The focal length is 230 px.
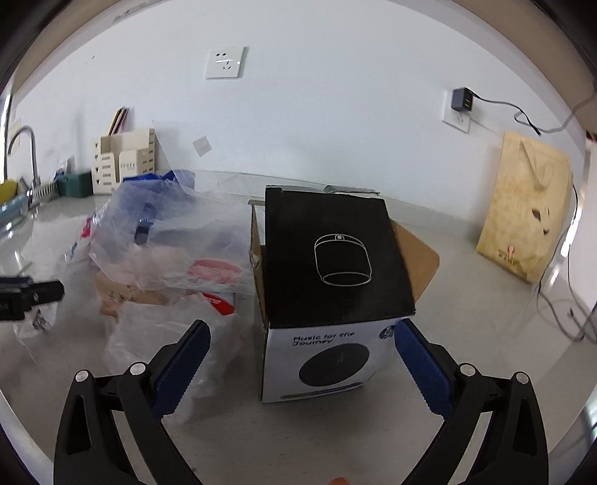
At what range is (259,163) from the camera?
0.51 metres

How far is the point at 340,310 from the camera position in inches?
3.87

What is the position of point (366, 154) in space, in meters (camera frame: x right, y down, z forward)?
(0.156, -0.245, 0.495)

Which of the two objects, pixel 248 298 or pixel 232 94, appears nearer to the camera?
pixel 248 298

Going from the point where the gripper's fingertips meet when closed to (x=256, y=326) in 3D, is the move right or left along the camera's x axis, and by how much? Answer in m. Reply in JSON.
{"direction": "left", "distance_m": 0.039}

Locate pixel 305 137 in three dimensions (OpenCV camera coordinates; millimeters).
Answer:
(11, -278, 482)

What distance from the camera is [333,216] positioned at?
4.83 inches

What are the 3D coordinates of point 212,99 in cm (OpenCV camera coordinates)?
(-21.2, -38.3, 43.0)

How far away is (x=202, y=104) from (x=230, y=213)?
404 mm

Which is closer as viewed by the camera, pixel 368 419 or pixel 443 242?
pixel 368 419

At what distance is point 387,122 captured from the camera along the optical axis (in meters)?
0.45

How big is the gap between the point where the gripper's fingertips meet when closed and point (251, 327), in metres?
0.08

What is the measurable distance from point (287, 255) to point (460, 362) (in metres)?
0.21

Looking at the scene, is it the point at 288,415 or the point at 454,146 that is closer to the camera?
the point at 288,415

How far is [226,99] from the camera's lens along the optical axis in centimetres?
43.3

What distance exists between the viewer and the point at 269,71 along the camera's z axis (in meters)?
0.40

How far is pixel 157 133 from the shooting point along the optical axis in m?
0.46

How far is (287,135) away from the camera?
481mm

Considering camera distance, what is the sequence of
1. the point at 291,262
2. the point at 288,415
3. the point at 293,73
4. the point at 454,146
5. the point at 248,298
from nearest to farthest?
1. the point at 291,262
2. the point at 288,415
3. the point at 248,298
4. the point at 293,73
5. the point at 454,146

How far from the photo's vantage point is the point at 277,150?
49.8 centimetres

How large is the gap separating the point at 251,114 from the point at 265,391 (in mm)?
540

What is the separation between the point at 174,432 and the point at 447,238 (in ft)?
2.12

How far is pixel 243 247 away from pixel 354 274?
14.6cm

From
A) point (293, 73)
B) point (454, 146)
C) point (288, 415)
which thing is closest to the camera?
point (288, 415)

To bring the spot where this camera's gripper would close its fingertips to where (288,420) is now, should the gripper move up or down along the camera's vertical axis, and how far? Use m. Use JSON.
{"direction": "down", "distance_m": 0.070}

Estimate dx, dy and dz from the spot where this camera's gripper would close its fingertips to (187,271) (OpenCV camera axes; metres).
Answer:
(-0.098, -0.025, 0.052)

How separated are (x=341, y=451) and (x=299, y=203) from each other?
0.511 feet
